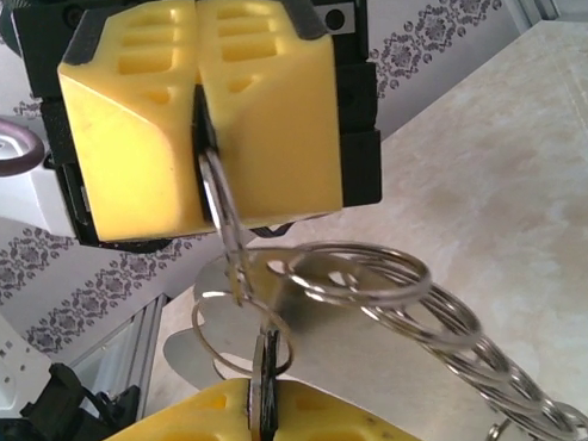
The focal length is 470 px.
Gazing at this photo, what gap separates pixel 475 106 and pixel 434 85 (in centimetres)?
14.6

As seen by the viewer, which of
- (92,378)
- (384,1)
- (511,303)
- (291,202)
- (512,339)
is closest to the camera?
(291,202)

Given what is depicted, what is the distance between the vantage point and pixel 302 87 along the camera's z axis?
0.249 feet

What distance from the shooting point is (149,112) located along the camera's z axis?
0.222 ft

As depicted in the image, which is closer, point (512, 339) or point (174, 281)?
point (512, 339)

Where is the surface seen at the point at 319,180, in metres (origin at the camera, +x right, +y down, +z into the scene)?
(0.004, -0.007, 0.081)

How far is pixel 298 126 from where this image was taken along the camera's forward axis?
0.251 ft

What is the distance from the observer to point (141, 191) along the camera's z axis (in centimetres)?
7.3

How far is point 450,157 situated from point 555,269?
228 millimetres

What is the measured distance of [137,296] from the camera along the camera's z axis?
807mm

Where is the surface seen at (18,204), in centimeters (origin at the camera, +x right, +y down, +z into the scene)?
(-15.6, -0.9, 25.5)

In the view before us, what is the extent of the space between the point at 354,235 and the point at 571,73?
0.293 m

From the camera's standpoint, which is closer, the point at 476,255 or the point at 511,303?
the point at 511,303

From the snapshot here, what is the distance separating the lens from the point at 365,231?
555mm

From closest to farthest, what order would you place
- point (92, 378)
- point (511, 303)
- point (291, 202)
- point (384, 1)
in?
point (291, 202), point (511, 303), point (384, 1), point (92, 378)

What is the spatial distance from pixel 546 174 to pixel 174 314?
0.535m

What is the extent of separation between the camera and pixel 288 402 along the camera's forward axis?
0.264 ft

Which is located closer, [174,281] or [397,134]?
[397,134]

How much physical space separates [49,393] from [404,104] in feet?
2.046

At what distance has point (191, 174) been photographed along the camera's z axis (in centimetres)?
6.7

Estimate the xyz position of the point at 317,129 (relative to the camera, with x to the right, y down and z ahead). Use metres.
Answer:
(0.004, -0.015, 0.079)

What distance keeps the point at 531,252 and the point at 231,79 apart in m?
0.372

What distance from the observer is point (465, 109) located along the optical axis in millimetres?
618
